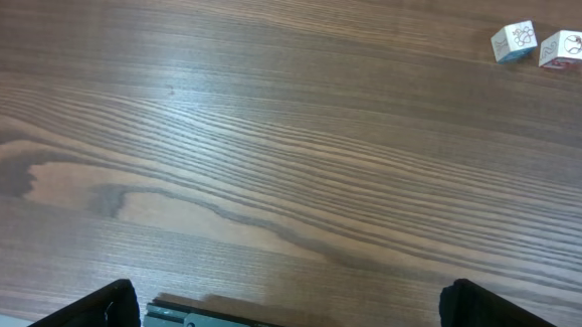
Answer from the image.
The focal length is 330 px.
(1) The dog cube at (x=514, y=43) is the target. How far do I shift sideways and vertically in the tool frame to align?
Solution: 24.4 cm to the right, 5.2 cm up.
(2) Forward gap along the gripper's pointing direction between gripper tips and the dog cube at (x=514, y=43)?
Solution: 32.0 cm.
